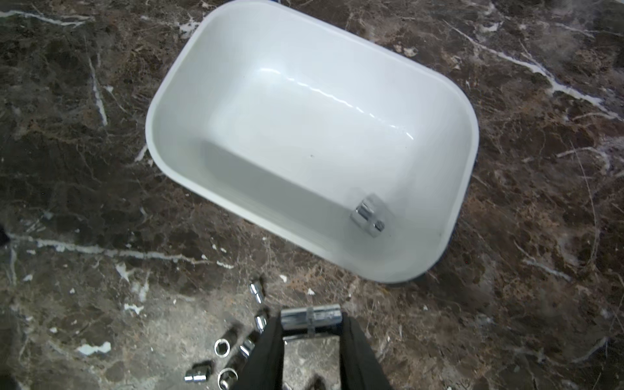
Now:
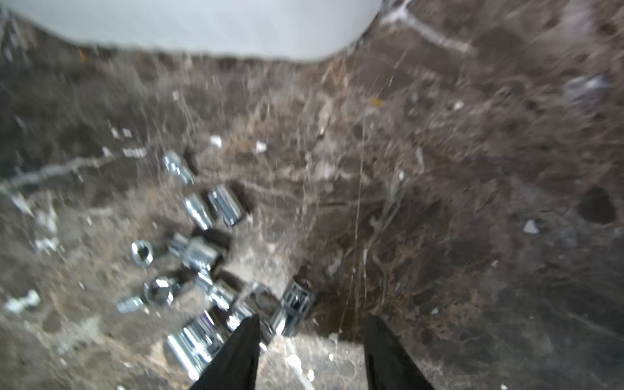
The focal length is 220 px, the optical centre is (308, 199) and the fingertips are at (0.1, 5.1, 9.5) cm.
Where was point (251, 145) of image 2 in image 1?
[305, 289]
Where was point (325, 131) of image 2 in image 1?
[351, 296]
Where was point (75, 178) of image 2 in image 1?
[173, 267]
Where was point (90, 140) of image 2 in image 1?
[194, 245]
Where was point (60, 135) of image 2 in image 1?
[172, 233]
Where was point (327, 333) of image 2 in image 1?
out of view
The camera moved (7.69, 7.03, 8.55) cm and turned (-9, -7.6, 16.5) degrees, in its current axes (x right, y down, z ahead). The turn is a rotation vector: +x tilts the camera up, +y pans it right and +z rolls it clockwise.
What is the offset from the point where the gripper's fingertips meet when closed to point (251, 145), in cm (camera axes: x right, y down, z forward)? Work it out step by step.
Same point in image 1: (305, 289)
Lens distortion: small
With the camera's turn undone = (305, 289) rotated by (9, 7.6, -16.5) degrees = (353, 245)
Disparity in x = 353 - 251 = 102 px
Pixels from centre = 353 - 308 = 45 px
Depth = (focal length * move right - pixels from centre * move ahead) / disparity = (220 * 7.69 - 45 * 8.55) / 102 = (1691.8 - 384.75) / 102 = 1307.05 / 102 = 12.8 cm
Right of the camera ~ -3.3 cm
Down from the camera ~ -2.9 cm
From the fingertips = (right, down, depth) - fingertips = (-3.3, -2.9, 12.8) - (0.1, 5.1, 9.5) = (-3.4, -8.0, 3.3) cm
Between the fingers? no
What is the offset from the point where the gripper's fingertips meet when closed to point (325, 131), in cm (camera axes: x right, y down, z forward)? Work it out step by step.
Same point in image 1: (351, 296)
Lens distortion: small, but non-square pixels can throw off triangulation
Estimated depth ~ 12.4 cm
Right of the camera ~ 0.9 cm
Down from the camera ~ -3.6 cm
From the fingertips = (right, down, depth) - fingertips = (0.9, -3.6, 12.4) - (0.1, 5.1, 9.5) = (0.8, -8.7, 2.9) cm
Between the fingers? no
